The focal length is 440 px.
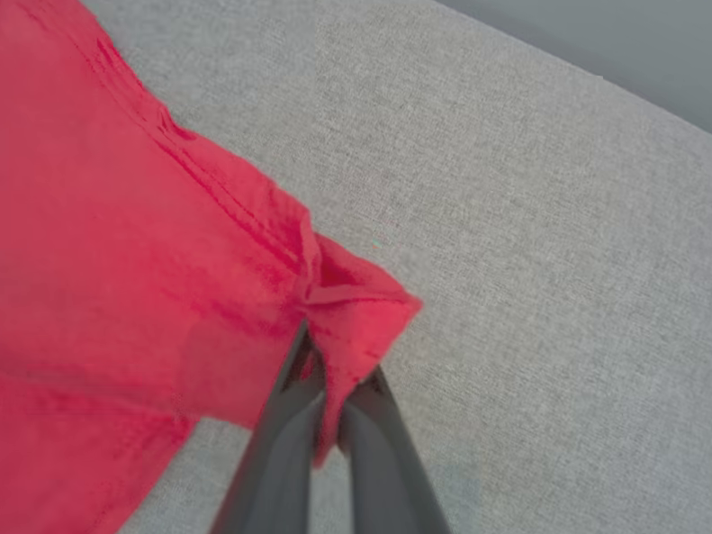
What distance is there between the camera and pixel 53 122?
0.20 meters

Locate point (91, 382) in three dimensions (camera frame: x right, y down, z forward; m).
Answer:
(-0.116, 0.051, 0.182)

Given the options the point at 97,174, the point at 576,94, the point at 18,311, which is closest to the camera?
the point at 18,311

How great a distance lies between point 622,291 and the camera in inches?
9.24

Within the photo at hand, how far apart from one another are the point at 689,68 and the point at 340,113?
360 millimetres

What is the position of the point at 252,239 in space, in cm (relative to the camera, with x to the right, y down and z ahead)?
(-4.9, -1.2, 20.4)

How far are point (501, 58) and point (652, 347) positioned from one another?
0.571 ft

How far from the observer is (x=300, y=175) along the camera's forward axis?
219 mm

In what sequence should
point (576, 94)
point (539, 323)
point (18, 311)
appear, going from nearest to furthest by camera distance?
point (18, 311), point (539, 323), point (576, 94)

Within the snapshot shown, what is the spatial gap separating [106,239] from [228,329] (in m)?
0.07

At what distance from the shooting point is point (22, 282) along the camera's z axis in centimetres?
18.1

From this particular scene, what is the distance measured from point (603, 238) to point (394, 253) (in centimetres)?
11.1

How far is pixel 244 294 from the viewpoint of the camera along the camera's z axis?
0.20 metres

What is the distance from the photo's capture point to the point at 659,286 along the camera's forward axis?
239 millimetres

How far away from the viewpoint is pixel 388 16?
0.26 m

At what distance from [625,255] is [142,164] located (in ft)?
0.81

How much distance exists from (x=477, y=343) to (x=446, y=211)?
6.7cm

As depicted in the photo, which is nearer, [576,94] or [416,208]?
[416,208]

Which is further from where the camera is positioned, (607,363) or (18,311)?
(607,363)

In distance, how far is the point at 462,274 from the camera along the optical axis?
222 millimetres

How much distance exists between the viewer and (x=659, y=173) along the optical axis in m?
0.26

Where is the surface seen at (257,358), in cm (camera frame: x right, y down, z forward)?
(-4.4, 4.1, 19.3)

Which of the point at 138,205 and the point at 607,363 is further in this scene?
the point at 607,363
